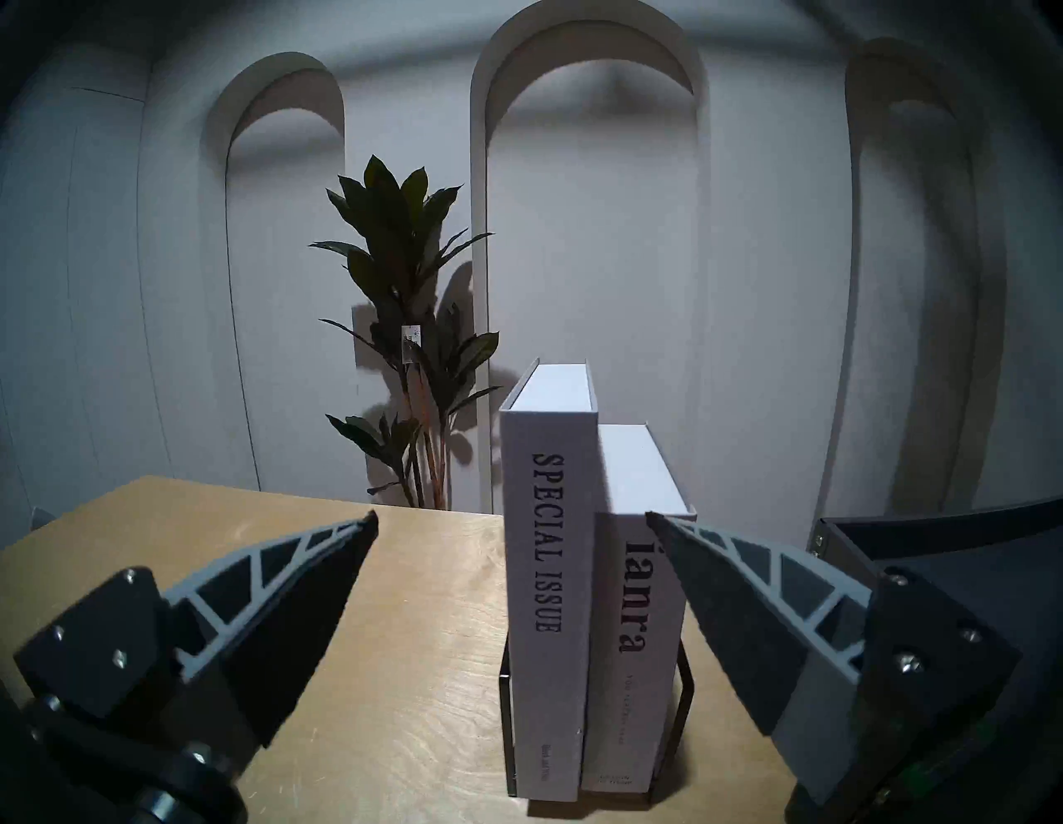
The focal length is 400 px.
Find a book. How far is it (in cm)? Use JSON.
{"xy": [548, 419], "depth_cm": 16.1}
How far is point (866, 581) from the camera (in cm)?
29.2
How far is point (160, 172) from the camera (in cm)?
151.6
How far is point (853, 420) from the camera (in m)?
1.472
